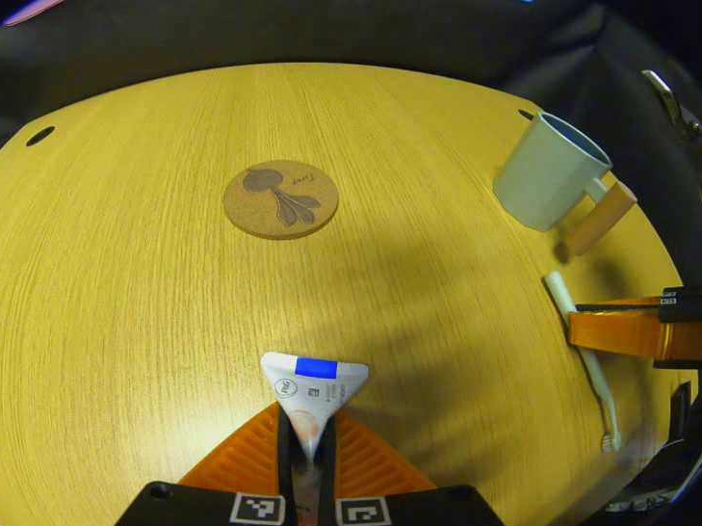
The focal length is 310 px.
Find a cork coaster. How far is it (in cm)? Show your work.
Location: (280, 197)
Opposite edges: (223, 199), (337, 199)
Size in pixels = 337 − 223 = 114 px
Physical size ≈ 8.2 cm
Depth = focal length × physical size ÷ size in pixels = 310 × 8.2 ÷ 114 = 22.3 cm
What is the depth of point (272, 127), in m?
0.261
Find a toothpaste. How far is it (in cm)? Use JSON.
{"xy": [315, 384], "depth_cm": 13.0}
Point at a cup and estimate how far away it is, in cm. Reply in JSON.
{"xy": [559, 163], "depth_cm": 15.0}
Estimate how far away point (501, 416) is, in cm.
14.7
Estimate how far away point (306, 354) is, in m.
0.162
